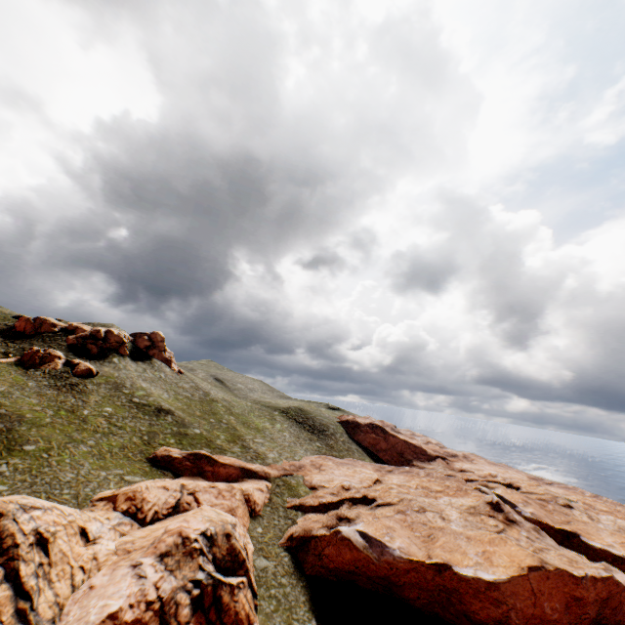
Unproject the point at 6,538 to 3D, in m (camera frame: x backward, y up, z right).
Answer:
(-20.91, -15.12, -20.48)

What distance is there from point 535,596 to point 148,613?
3573 centimetres

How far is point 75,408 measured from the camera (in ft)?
158

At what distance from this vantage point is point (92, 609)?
2048 centimetres

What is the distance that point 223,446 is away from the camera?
5388 centimetres

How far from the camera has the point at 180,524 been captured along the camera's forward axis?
93.0 ft

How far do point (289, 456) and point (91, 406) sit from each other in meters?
34.6

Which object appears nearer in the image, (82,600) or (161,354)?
(82,600)

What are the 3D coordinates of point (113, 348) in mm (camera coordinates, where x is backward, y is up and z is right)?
(-67250, -7671, -42767)

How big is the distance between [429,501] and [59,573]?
47624 mm

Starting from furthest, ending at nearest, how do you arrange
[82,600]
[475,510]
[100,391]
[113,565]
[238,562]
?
1. [100,391]
2. [475,510]
3. [238,562]
4. [113,565]
5. [82,600]

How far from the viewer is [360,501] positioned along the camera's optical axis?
45.3 meters

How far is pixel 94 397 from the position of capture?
52562 millimetres

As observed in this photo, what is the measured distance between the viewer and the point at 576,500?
2886 inches

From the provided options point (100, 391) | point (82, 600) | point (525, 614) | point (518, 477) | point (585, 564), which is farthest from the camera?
point (518, 477)

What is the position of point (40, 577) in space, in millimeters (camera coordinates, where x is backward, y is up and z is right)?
(-21188, -17976, -18440)

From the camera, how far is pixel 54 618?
20516 mm

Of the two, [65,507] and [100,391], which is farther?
[100,391]

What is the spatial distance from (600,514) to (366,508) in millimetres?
61324

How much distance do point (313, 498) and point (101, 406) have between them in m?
37.1

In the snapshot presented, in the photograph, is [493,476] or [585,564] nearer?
[585,564]

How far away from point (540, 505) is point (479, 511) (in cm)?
2021

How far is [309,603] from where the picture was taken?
30.6m
